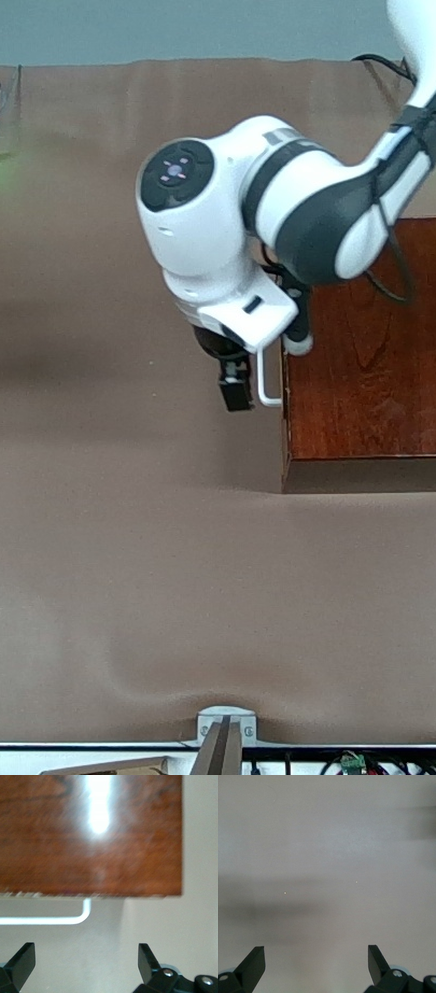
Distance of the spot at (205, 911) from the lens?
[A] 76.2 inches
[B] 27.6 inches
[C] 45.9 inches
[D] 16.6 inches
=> [D] 16.6 inches
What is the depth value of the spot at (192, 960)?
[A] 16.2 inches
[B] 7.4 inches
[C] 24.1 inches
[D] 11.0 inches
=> [A] 16.2 inches
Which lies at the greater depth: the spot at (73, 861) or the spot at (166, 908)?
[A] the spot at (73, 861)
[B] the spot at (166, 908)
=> [B] the spot at (166, 908)
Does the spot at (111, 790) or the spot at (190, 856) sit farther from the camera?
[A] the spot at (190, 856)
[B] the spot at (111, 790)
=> [A] the spot at (190, 856)
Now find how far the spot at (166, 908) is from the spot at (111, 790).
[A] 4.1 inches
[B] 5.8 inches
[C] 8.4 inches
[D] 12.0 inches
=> [D] 12.0 inches
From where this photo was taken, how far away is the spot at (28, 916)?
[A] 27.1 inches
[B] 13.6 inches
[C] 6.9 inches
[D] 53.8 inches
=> [B] 13.6 inches
